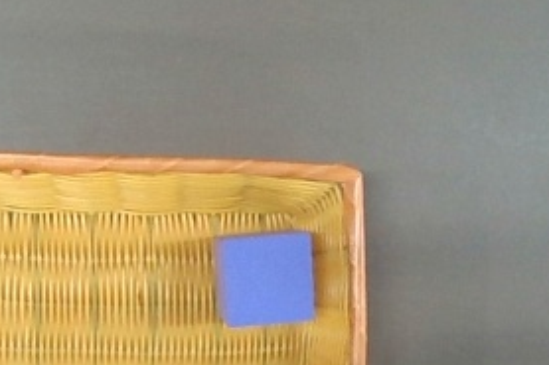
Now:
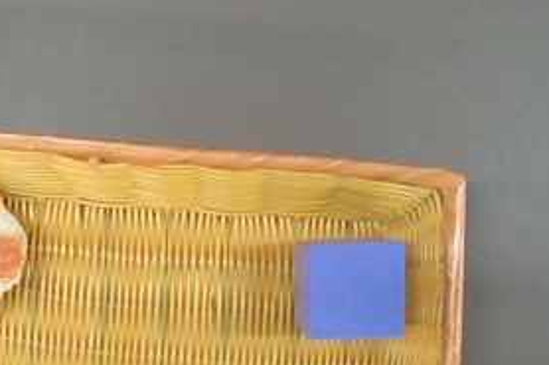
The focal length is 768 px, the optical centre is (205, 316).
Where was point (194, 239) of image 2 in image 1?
[118, 239]
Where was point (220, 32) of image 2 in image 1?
[131, 42]
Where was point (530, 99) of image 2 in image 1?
[421, 94]
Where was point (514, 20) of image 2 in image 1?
[403, 21]
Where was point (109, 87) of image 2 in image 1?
[29, 99]
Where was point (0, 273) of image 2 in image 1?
out of view
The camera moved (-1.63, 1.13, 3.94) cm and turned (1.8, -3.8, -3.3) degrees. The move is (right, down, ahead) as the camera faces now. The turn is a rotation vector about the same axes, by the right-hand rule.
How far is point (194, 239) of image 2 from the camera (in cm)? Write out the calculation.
In image 1: (118, 239)
Lens distortion: small
Corrected for the turn = (118, 239) rotated by (-1.8, 3.8, 3.3) degrees = (173, 260)
Disparity in x = 173 − 194 = -21 px
Pixels from centre = 173 − 205 = -32 px
Depth = (focal length × move right − pixels from centre × move ahead) / disparity = (768 × (-1.63) − (-32) × 3.94) / (-21) = (-1251.84 − (-126.08)) / (-21) = -1125.76 / (-21) = 53.6 cm
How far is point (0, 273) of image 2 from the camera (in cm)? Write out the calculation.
In image 1: out of view, so can't triangulate
Depth ≈ 49.5 cm
